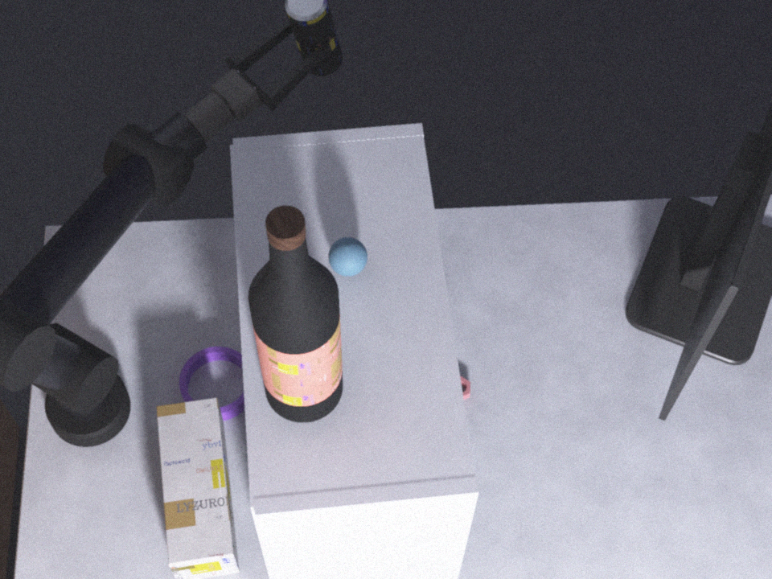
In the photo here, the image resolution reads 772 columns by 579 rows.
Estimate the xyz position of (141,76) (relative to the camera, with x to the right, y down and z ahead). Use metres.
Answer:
(-0.539, -0.470, 2.645)

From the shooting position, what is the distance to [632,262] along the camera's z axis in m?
1.603

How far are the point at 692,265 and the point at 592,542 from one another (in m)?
0.379

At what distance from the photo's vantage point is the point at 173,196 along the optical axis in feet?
4.919

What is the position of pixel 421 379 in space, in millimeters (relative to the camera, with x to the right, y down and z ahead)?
(35, 88, 1171)

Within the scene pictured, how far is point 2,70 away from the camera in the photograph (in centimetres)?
264.8

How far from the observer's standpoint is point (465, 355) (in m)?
1.533

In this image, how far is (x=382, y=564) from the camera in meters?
1.287

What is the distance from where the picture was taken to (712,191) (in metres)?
2.517

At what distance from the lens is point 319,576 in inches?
51.25

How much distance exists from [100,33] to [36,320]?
1.648 meters

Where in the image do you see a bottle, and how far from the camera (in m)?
(296,323), 0.977 m

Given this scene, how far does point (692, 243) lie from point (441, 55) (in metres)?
1.208

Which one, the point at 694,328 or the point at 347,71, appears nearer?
the point at 694,328

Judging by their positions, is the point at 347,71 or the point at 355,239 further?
the point at 347,71

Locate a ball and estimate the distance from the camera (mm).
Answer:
[347, 256], 1193 mm

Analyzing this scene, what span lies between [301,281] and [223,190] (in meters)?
1.585

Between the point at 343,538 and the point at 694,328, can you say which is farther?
the point at 694,328

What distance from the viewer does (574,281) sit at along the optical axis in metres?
1.587
